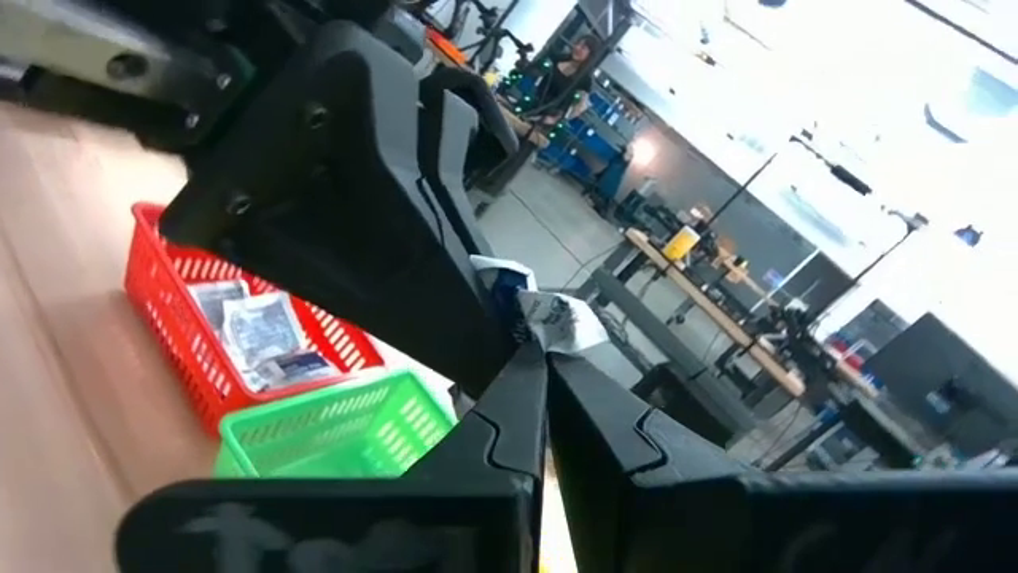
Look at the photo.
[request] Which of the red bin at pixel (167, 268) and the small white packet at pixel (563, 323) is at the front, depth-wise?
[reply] small white packet
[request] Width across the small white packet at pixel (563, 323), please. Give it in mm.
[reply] 12
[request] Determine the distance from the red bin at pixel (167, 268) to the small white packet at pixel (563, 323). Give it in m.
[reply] 0.277
